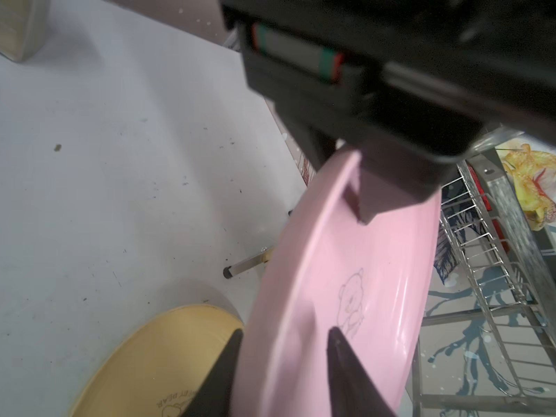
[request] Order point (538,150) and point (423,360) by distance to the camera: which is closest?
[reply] point (538,150)
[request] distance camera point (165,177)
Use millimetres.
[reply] 334 mm
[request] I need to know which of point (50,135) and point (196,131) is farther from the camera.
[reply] point (196,131)
